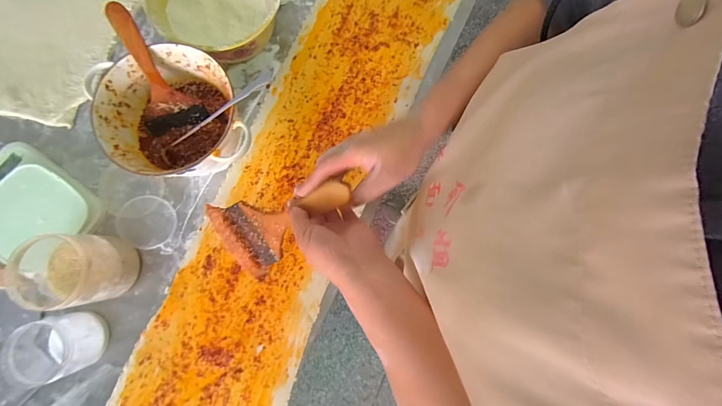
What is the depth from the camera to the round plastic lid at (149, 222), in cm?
54.2
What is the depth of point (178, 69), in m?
0.483
